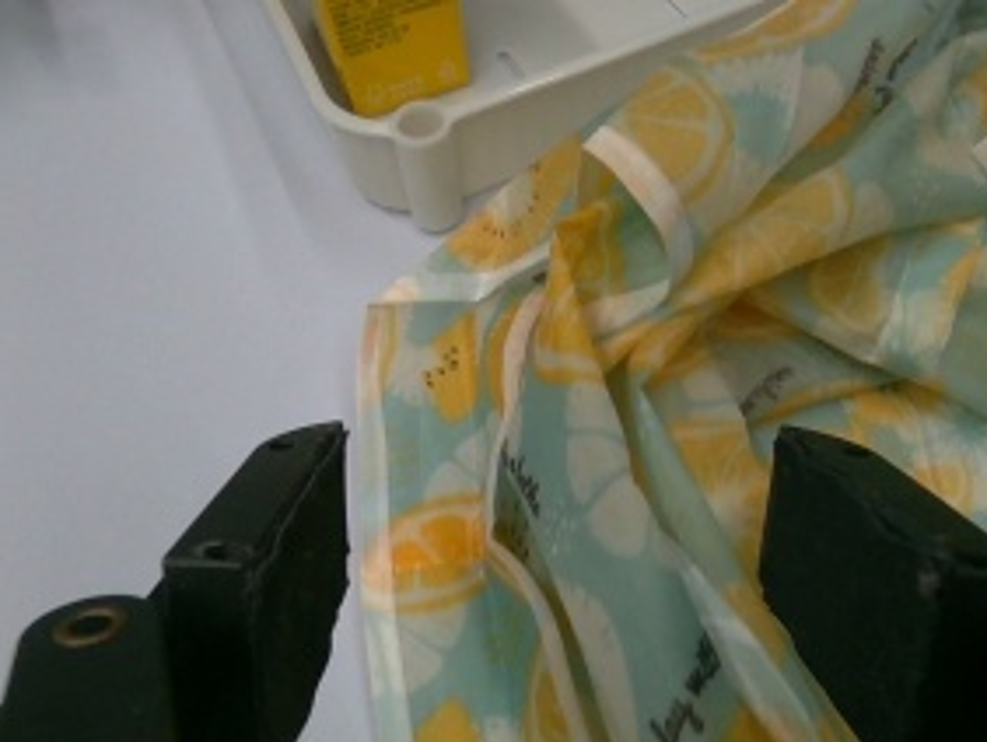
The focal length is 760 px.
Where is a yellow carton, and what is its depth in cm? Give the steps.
Position in the image: (393, 40)
Edges: (330, 57), (467, 57)
Apparent span = 467 - 330 = 137 px
Real span ~ 4.4 cm
Depth = focal length * real span / apparent span = 760 * 4.4 / 137 = 24.4 cm
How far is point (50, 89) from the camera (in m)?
0.282
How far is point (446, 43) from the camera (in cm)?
23.9
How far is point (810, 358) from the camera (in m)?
0.187
